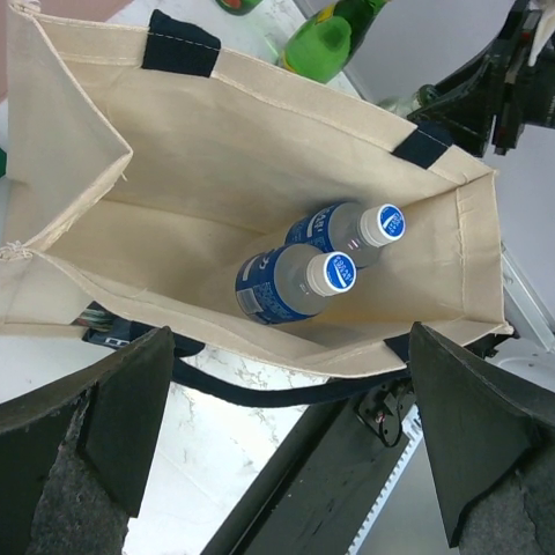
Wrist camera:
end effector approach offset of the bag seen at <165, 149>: 0.223 m.
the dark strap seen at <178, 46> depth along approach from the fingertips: 0.158 m.
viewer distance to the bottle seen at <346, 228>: 0.383 m.
